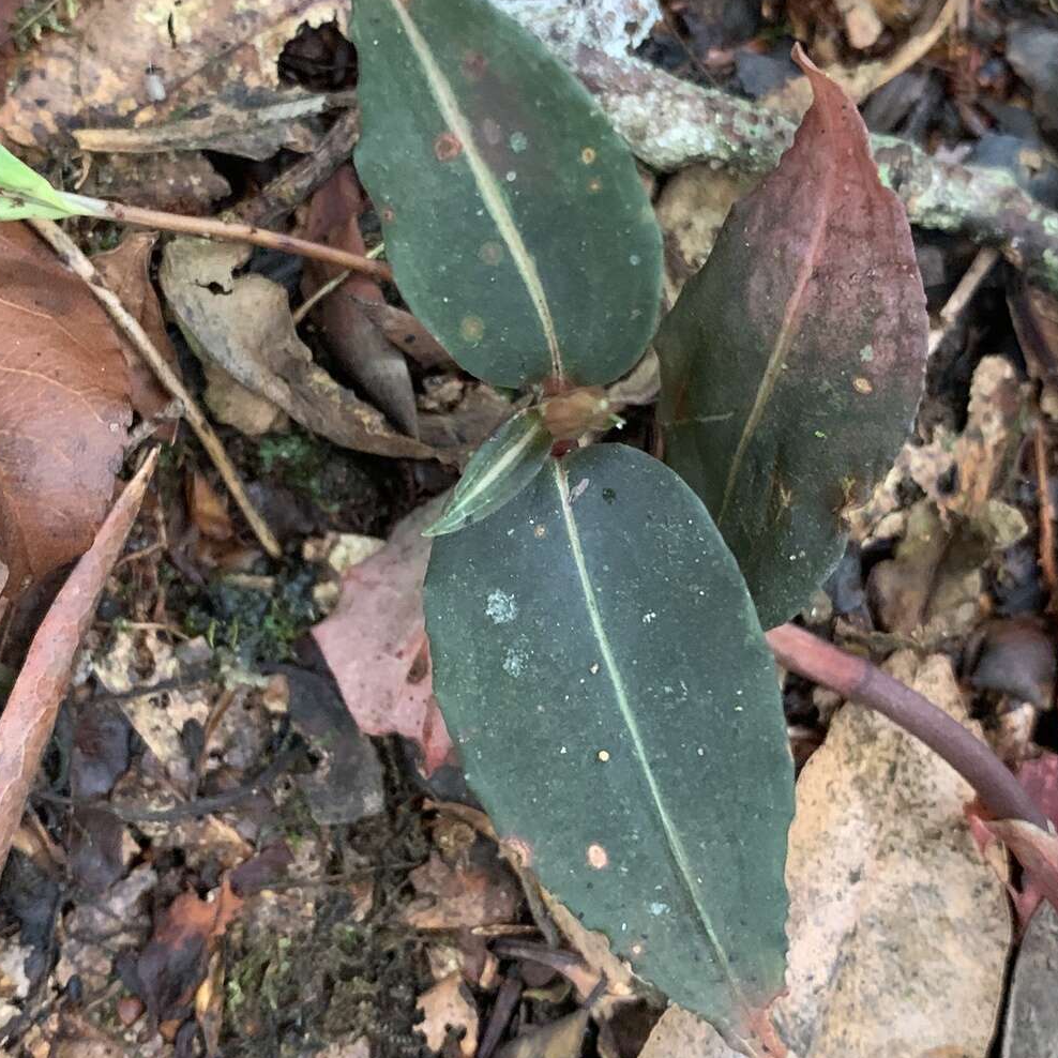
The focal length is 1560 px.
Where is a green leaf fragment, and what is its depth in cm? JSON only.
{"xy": [628, 722], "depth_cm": 13.9}
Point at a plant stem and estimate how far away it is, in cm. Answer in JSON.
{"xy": [1054, 888], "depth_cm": 15.5}
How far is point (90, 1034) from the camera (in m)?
0.161
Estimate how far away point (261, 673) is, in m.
0.170
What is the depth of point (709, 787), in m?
0.136
